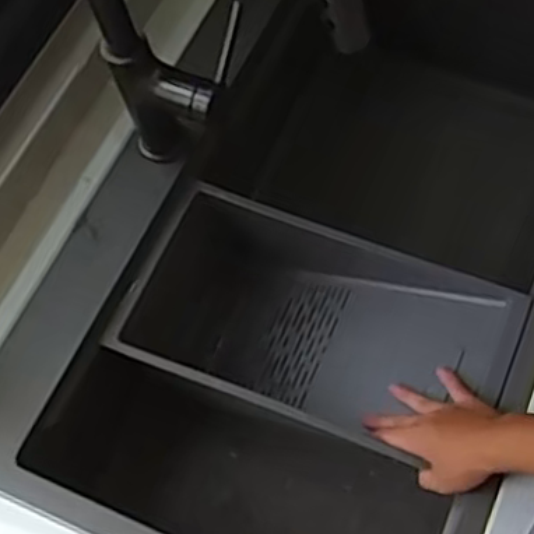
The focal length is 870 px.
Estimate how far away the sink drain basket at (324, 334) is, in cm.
90.7
